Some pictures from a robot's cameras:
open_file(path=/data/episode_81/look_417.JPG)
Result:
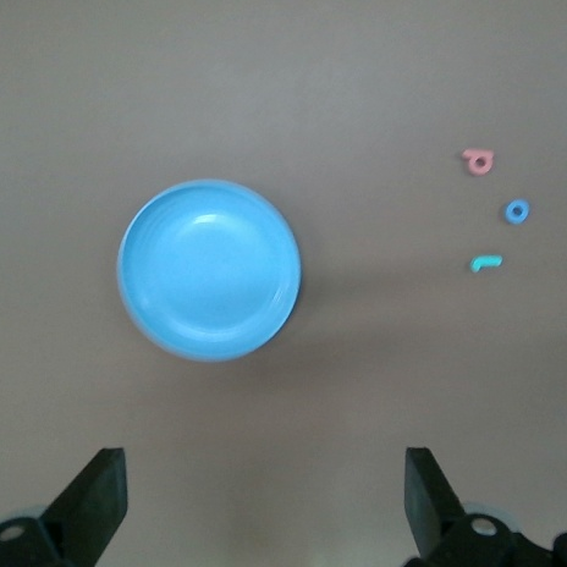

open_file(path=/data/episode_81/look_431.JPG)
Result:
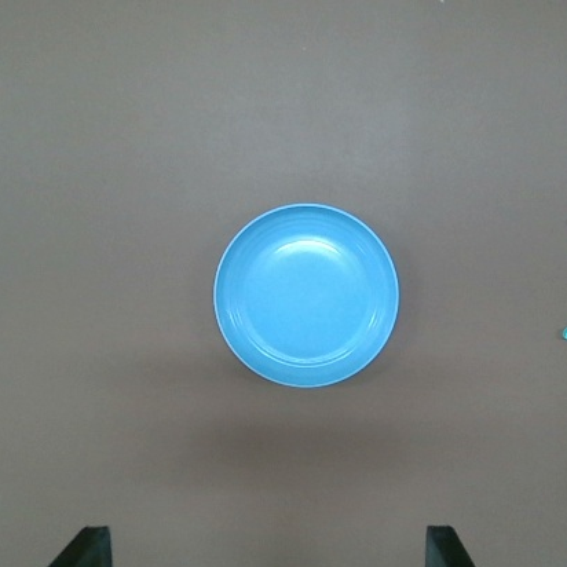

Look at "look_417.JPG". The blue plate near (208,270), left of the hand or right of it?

Hmm, left.

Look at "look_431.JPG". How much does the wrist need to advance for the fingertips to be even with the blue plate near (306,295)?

I'd say 43.2cm.

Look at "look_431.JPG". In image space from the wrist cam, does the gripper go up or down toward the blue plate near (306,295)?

Direction: up.

